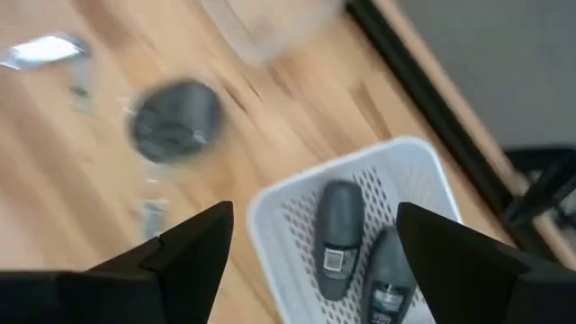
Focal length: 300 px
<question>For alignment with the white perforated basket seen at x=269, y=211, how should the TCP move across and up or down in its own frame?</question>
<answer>Left: 30 mm / down: 95 mm.</answer>
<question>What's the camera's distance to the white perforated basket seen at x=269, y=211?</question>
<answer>299 mm.</answer>
